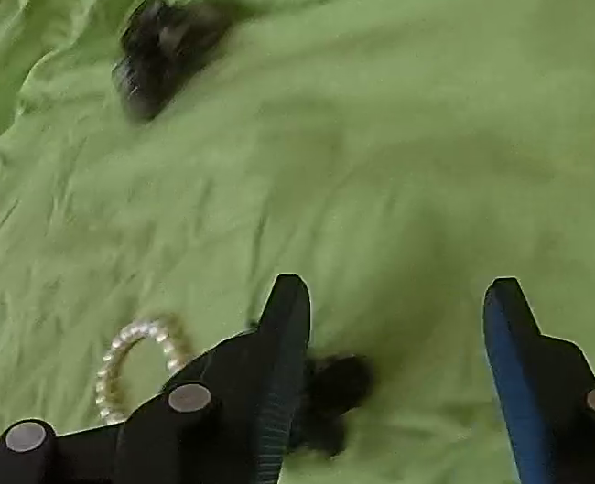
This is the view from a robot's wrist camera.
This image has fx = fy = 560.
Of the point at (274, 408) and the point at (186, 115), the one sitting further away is the point at (186, 115).
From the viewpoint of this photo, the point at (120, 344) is 30.5 centimetres away.
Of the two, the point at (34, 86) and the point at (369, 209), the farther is the point at (34, 86).
